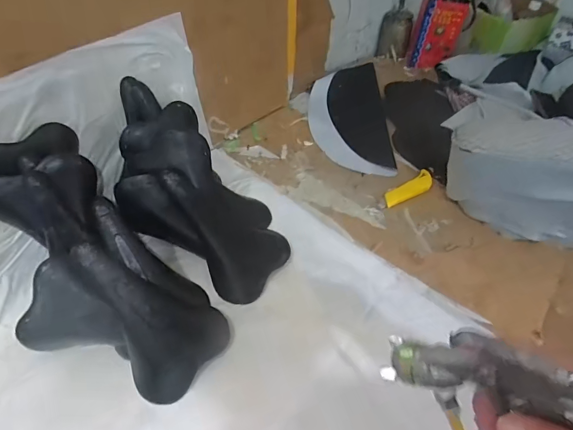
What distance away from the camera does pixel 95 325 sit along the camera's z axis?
568 mm

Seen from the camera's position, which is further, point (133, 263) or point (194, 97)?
point (194, 97)

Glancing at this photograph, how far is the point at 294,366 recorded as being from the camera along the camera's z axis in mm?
579

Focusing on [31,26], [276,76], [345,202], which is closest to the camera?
[31,26]

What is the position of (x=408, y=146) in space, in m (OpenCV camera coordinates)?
(0.298, -0.167, 0.928)

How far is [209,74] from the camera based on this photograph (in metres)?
0.76

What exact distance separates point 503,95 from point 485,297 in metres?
0.45

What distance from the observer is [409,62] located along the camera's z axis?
113.4 centimetres

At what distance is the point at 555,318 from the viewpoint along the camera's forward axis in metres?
0.65

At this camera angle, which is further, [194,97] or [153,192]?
[194,97]

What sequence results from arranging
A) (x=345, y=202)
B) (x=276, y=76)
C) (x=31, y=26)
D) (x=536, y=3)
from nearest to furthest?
(x=31, y=26), (x=345, y=202), (x=276, y=76), (x=536, y=3)

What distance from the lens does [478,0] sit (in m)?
1.00

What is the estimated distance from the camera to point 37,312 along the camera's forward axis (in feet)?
1.85

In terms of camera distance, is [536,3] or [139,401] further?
[536,3]

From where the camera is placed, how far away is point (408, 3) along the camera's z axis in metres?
1.17

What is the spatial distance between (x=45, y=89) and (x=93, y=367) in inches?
16.80

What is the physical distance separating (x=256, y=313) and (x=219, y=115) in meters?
0.44

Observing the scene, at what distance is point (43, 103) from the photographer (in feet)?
1.90

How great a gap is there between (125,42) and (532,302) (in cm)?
79.9

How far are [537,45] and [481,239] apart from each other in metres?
0.71

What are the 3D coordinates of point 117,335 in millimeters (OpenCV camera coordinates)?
(-244, 174, 564)

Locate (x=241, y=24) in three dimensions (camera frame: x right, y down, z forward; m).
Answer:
(-0.086, -0.366, 0.726)

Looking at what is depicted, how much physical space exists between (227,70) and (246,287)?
0.44 m
